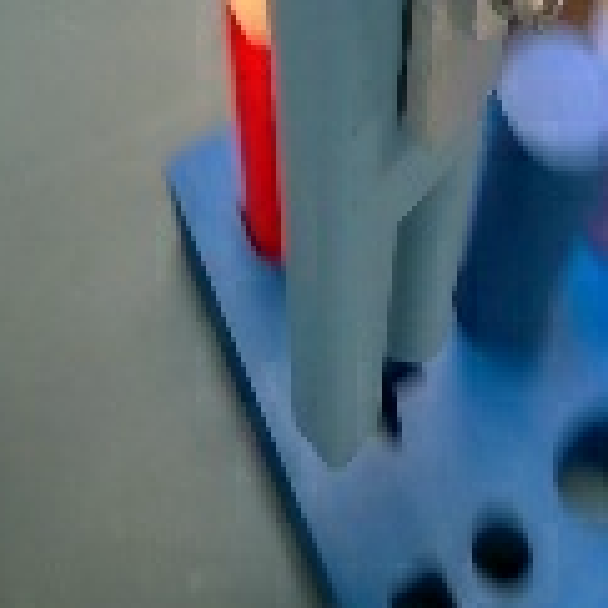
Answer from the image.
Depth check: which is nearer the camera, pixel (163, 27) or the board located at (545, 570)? board located at (545, 570)
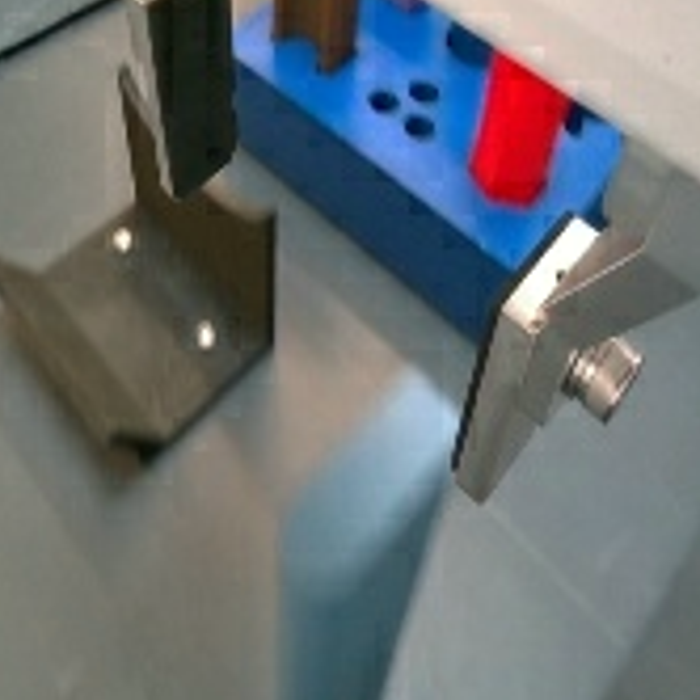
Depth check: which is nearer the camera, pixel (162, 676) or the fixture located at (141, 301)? pixel (162, 676)
